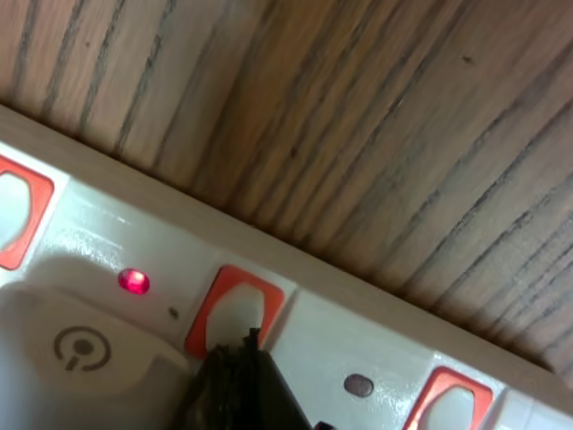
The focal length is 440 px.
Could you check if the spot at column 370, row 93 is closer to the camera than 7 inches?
Yes
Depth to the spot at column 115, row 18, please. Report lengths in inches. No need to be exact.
4 inches
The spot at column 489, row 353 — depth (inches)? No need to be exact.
5 inches
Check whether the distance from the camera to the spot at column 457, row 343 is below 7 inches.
Yes
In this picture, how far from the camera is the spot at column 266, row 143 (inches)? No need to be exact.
4 inches
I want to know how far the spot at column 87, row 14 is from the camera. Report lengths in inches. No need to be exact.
4 inches
